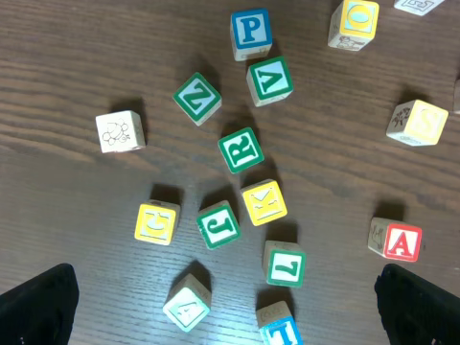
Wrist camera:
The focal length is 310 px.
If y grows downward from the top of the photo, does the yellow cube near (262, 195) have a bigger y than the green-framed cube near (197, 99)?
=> yes
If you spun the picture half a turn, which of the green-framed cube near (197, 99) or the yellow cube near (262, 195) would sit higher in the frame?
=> the yellow cube
